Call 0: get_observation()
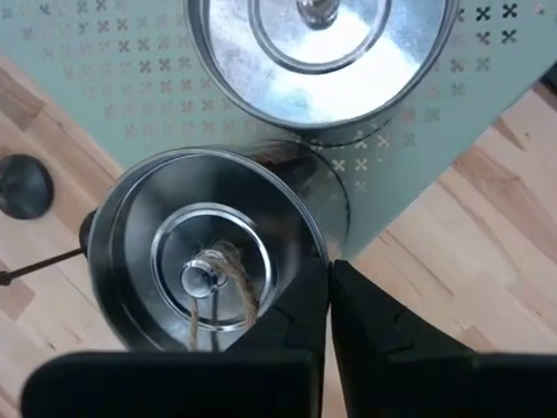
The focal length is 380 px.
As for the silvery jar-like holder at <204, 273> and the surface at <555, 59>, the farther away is the surface at <555, 59>.
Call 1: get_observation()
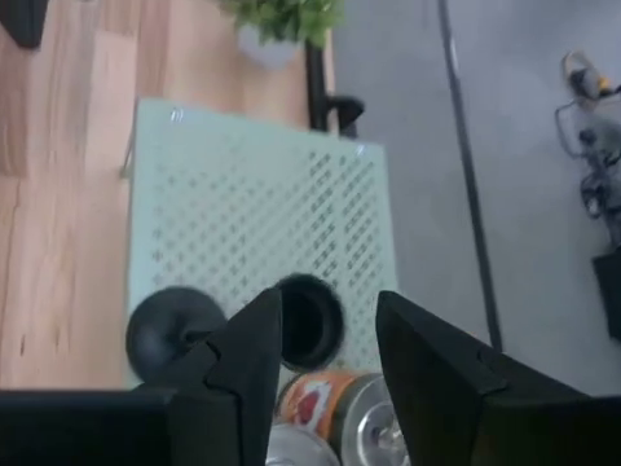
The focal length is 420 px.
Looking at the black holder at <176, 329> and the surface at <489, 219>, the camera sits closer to the black holder at <176, 329>.
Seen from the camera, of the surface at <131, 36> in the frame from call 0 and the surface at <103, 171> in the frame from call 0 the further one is the surface at <103, 171> in the frame from call 0.
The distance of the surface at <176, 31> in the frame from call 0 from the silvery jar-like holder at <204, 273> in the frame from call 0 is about 5.6 in.
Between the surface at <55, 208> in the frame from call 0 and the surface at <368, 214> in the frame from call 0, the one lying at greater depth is the surface at <55, 208> in the frame from call 0.
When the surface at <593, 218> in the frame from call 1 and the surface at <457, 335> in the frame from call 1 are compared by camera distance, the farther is the surface at <593, 218> in the frame from call 1.
